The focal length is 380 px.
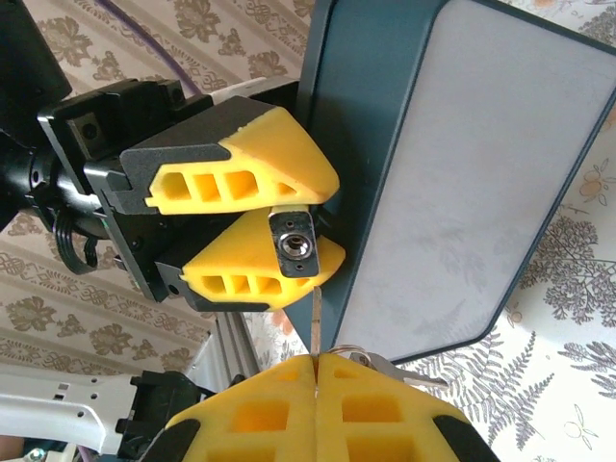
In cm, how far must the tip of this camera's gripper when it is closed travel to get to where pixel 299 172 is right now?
6.2

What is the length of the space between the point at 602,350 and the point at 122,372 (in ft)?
2.490

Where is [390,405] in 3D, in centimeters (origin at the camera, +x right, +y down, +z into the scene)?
(1.5, 3.3, 7.1)

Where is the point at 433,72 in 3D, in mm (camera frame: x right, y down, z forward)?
(39, -50, 119)

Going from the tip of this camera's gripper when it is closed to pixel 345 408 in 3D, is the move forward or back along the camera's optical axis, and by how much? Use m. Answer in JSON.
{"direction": "back", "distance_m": 0.023}

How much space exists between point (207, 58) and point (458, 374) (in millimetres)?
589

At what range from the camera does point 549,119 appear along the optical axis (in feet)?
0.478

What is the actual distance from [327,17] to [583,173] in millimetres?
224

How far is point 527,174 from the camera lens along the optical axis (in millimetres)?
157

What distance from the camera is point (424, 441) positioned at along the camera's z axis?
57 mm

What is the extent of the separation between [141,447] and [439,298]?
0.346 m

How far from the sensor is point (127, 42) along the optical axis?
0.572 m

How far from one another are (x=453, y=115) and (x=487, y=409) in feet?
0.680

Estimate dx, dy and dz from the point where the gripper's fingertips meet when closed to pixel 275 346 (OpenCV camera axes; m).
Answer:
(-0.049, 0.121, 0.417)

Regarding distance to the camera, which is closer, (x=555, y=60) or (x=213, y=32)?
(x=555, y=60)

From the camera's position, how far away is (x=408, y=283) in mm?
162

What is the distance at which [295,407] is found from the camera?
67mm

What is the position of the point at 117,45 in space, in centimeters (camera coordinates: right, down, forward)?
(-29.6, -28.4, 57.0)

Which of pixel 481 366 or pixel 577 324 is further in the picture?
pixel 481 366

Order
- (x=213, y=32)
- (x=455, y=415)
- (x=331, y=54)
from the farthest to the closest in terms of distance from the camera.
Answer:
1. (x=213, y=32)
2. (x=331, y=54)
3. (x=455, y=415)

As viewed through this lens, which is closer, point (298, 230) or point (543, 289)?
point (298, 230)

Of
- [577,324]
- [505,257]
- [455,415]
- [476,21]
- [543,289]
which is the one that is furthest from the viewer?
[543,289]

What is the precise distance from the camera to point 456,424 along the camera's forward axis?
0.060 m

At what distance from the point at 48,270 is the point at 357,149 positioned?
67.0 centimetres

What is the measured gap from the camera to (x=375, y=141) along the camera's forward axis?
13.4 centimetres

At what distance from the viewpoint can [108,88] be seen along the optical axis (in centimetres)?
14.8

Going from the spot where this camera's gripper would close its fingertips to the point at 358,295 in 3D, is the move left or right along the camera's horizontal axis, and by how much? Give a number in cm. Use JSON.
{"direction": "right", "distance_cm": 1.9}
